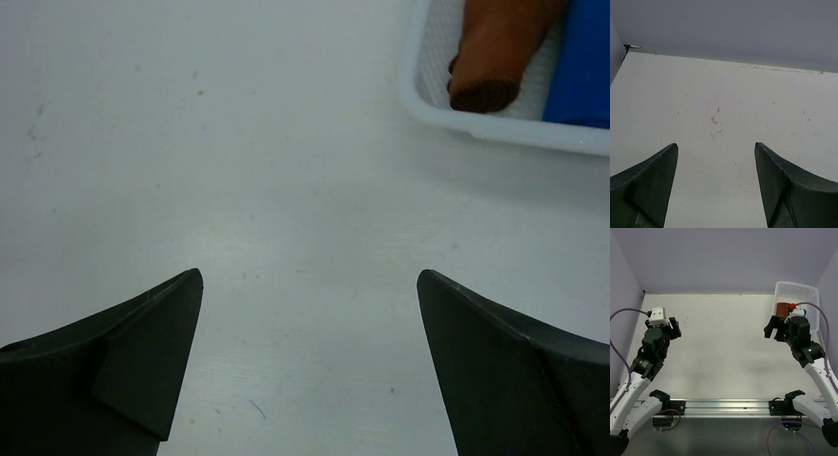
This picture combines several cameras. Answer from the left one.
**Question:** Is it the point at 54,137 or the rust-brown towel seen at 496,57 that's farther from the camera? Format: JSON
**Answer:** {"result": "point at 54,137"}

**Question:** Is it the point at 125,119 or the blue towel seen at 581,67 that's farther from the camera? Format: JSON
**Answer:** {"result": "point at 125,119"}

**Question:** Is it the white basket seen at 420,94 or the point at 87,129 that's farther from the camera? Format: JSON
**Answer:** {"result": "point at 87,129"}

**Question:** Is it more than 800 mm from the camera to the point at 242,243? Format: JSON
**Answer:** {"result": false}

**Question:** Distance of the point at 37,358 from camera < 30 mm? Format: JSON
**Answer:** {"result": false}

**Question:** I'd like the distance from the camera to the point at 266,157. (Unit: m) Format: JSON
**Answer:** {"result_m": 0.418}

